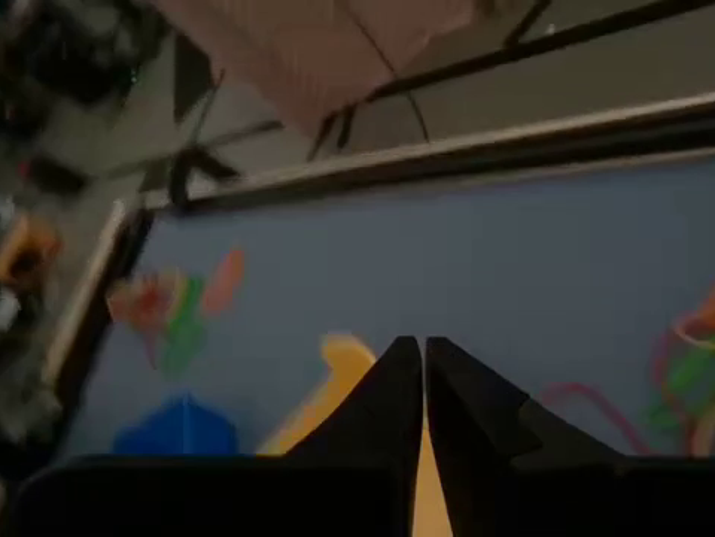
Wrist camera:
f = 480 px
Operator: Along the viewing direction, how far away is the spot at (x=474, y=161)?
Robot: 38.0 cm, roughly.
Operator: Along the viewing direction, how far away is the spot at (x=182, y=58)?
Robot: 376.3 cm, roughly.
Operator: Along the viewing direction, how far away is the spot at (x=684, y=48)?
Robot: 121.4 cm, roughly.
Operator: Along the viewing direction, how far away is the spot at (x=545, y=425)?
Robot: 6.4 cm, roughly.
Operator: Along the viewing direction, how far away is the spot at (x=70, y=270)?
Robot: 338.6 cm, roughly.
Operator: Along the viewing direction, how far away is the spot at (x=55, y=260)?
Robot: 365.7 cm, roughly.
